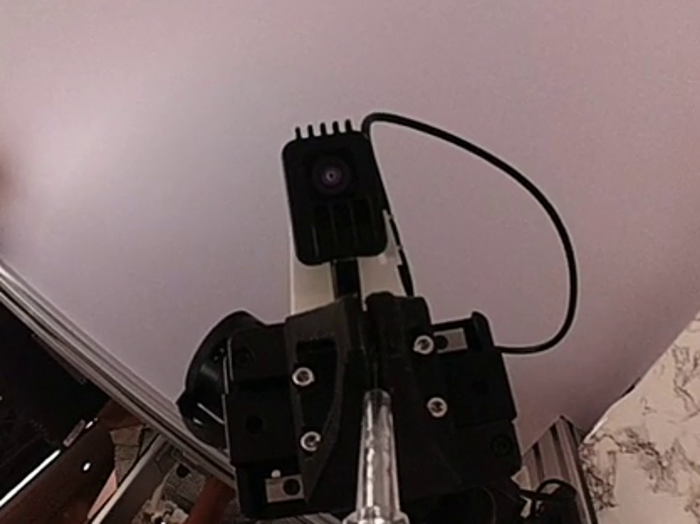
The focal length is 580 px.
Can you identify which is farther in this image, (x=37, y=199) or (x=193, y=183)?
(x=37, y=199)

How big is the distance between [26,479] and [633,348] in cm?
518.0

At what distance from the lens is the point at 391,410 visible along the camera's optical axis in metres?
0.127

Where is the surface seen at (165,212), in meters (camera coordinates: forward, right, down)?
(0.635, -0.210, -0.056)

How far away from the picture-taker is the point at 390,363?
0.125 metres

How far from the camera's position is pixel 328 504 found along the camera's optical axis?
0.167m

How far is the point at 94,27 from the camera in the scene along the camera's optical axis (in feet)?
1.953

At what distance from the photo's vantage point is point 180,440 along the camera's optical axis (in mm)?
673

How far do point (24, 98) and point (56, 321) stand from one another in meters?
0.292

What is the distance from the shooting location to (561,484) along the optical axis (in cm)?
45.9

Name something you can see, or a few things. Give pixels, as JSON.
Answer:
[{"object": "thin clear pen-like stick", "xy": [376, 481]}]

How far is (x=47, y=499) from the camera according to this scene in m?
4.500

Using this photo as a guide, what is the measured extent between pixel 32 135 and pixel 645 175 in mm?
709

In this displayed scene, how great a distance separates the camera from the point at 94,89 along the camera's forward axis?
61.5 cm

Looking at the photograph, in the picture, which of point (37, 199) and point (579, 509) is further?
point (37, 199)

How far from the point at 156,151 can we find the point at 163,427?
1.091 feet

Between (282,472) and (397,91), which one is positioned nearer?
(282,472)

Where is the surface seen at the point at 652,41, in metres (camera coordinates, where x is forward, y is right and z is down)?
(0.482, 0.292, -0.215)
